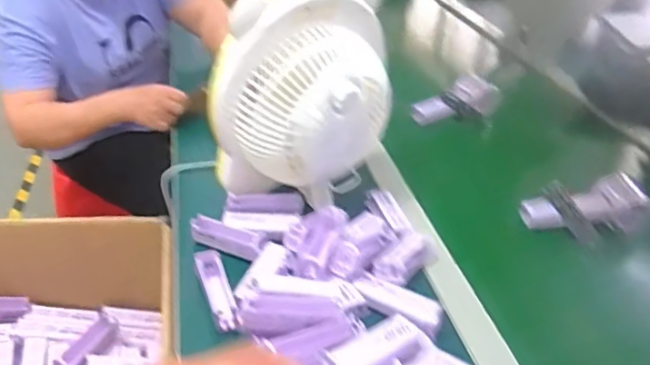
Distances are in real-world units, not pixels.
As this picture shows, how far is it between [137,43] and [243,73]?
0.638m

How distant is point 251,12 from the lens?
27.04 inches

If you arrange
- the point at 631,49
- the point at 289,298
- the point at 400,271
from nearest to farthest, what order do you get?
the point at 289,298 < the point at 400,271 < the point at 631,49

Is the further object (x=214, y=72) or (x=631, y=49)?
(x=631, y=49)

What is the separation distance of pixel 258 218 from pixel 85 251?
0.253 meters

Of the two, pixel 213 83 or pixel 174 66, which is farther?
pixel 174 66

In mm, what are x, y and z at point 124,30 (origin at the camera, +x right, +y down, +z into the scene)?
(-426, -325, 1217)

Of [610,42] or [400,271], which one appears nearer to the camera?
[400,271]

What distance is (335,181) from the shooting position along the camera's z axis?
31.70 inches

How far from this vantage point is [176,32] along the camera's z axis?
1286mm

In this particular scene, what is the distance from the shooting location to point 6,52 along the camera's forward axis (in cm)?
102.1

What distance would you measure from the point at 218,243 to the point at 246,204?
7.5 centimetres

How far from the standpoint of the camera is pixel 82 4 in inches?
45.34

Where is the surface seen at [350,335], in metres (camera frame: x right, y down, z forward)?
(0.024, 0.145, 0.552)

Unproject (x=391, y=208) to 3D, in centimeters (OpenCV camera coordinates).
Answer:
(8.3, 3.5, 77.6)

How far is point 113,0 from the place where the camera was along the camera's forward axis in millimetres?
1184

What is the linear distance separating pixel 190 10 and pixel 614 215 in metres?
0.853

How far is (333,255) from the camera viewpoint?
0.667 meters

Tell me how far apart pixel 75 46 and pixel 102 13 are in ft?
0.321

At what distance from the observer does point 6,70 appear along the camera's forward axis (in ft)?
3.412

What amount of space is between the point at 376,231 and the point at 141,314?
1.194 ft

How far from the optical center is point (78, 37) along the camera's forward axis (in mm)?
1143

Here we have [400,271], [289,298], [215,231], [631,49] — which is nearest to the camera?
[289,298]
